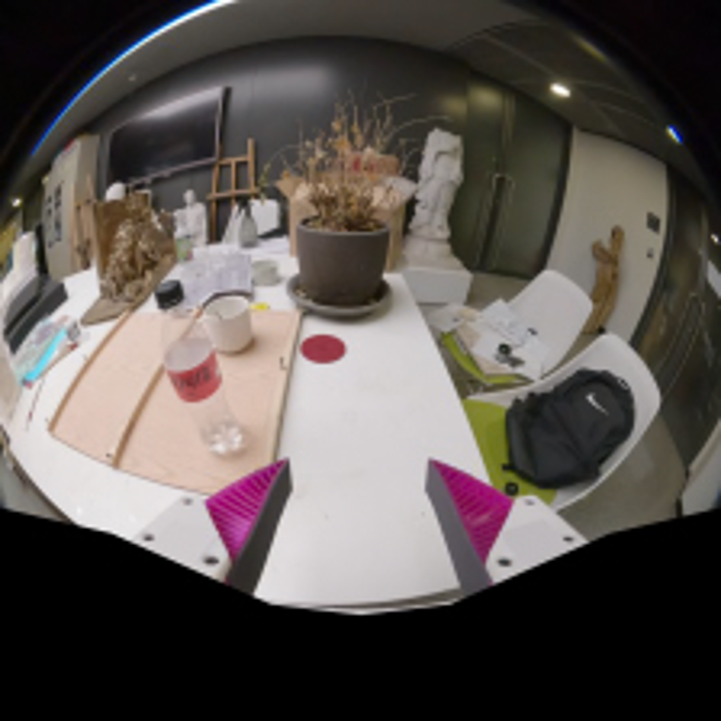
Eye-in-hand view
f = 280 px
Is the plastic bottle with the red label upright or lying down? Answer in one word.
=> Upright
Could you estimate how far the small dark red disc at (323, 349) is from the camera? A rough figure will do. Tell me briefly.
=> It's 55 centimeters away.
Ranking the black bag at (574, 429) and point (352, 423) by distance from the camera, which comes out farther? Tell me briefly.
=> The black bag at (574, 429) is further away.
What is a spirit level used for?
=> It is used to check whether a surface is perfectly horizontal or vertical.
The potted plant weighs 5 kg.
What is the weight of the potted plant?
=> The potted plant weighs 5 kg.
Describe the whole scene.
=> A white table in a dark-walled room holds a plastic bottle, a pale cup, a wooden board and a dried plant in a grey pot. White chairs stand to the right, one with a black backpack on it and another with papers. Sculptures, an easel and a wall-mounted screen are in the background.
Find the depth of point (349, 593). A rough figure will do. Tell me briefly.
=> Around 23 centimeters.
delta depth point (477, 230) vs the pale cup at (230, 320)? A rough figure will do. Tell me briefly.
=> Looks like 234 centimeters.
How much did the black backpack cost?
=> Can't tell from the photo.
